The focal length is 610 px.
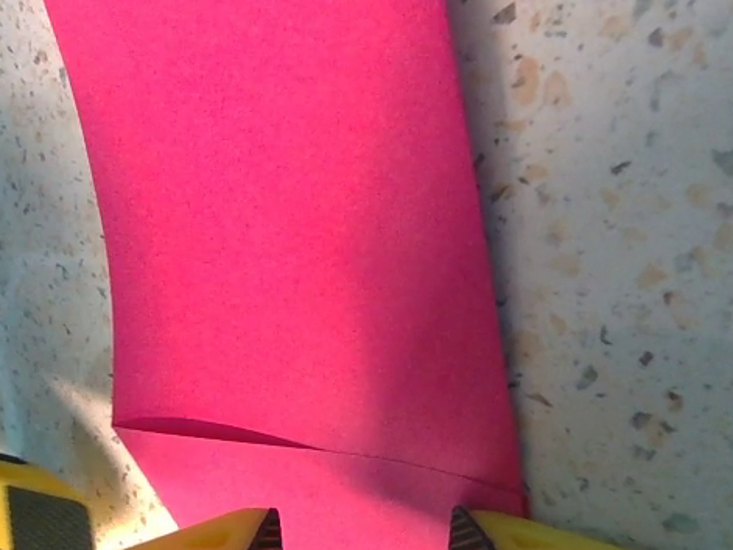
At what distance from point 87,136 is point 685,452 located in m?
0.126

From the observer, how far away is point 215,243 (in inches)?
4.42

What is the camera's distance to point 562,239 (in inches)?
3.04

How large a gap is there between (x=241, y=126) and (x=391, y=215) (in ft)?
0.109

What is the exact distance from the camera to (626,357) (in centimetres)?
7.4

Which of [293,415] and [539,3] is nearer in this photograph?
[539,3]

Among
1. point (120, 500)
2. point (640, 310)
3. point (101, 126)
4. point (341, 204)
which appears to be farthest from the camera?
point (120, 500)

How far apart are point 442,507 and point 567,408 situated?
0.026 m

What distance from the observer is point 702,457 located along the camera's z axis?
0.231 ft

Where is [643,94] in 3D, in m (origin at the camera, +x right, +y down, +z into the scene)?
(0.031, -0.020, 0.070)

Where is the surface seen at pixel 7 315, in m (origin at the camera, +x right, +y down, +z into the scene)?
(-0.107, 0.012, 0.178)

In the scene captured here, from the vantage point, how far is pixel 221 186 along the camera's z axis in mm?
109

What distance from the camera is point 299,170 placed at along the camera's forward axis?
0.098 meters

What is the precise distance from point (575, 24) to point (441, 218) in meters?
0.028

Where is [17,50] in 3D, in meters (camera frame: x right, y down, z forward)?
(-0.085, -0.055, 0.150)

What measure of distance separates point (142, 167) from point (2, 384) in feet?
0.363

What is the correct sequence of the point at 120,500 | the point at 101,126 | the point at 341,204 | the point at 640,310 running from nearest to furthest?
the point at 640,310 → the point at 341,204 → the point at 101,126 → the point at 120,500

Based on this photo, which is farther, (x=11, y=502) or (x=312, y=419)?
(x=11, y=502)

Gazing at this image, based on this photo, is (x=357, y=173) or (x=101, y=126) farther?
(x=101, y=126)

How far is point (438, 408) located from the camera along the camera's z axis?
89 mm

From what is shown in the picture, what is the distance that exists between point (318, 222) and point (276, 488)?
52mm

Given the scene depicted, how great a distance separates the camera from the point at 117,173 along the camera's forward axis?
0.128 meters

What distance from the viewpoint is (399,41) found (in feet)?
0.276
